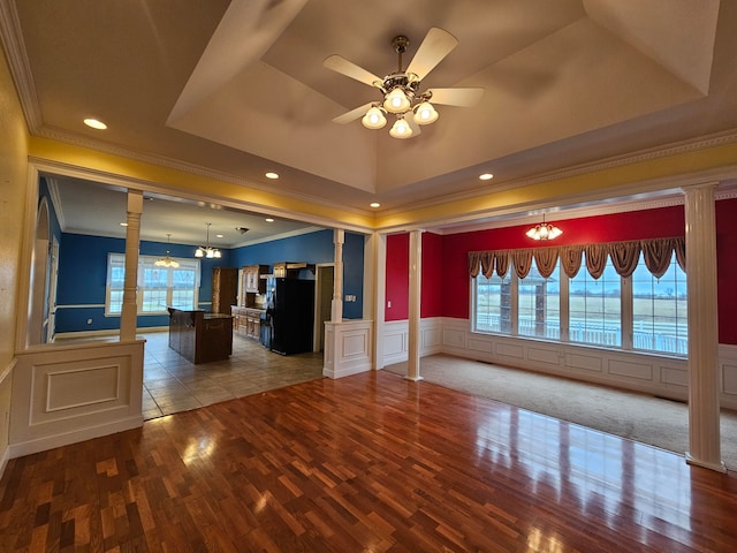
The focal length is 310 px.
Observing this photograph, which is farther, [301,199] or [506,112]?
[301,199]

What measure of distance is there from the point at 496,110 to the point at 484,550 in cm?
335

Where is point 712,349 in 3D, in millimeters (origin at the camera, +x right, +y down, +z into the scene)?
(2883, 613, 2600)

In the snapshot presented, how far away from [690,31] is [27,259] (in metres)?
5.05

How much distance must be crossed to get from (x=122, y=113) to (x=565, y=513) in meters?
4.32

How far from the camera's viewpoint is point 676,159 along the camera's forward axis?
276 centimetres

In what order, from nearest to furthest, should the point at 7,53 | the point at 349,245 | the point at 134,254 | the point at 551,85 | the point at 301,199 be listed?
the point at 7,53 → the point at 551,85 → the point at 134,254 → the point at 301,199 → the point at 349,245

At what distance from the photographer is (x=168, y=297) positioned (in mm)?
9914

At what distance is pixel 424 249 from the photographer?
659cm

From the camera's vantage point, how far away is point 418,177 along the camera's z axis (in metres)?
3.71

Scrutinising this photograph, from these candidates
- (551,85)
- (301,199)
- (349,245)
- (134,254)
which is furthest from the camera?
(349,245)

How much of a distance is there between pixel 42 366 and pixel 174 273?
8.15 m

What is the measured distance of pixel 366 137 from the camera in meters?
3.84

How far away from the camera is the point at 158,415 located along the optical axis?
340cm

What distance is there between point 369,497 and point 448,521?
1.75ft

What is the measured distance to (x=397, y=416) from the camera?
11.4 feet

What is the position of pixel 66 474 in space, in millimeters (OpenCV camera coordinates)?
(-2272, 1484, 2330)

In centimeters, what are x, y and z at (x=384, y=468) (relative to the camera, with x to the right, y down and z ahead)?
(12, 152, 246)

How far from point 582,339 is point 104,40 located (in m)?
6.58

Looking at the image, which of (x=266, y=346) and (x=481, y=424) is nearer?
(x=481, y=424)

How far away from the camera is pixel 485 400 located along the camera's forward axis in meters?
4.04

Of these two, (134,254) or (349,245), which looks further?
(349,245)

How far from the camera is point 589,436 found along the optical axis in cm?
309
